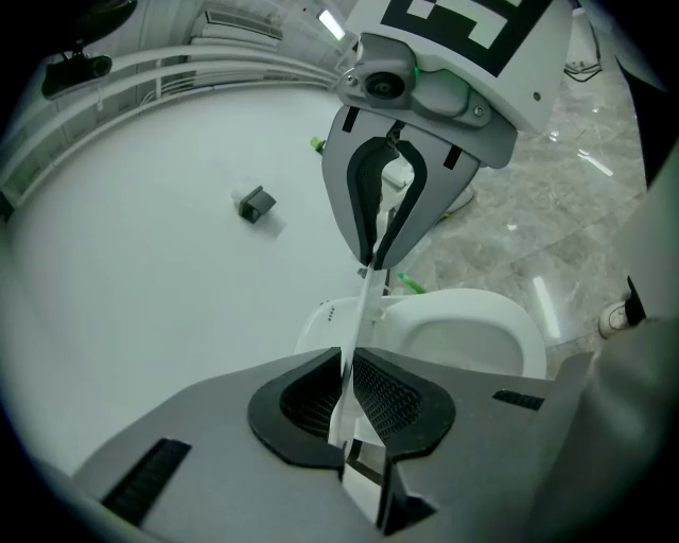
In this image, the depth of the spot at (231, 180) is roughly 79 cm.
Measured from the camera, the closer of the spot at (408, 265) and the spot at (295, 366) is the spot at (295, 366).
Depth-wise, the spot at (220, 227) exceeds the spot at (196, 242) by 9 cm.
The scene depth at the spot at (210, 268) is 60 cm.
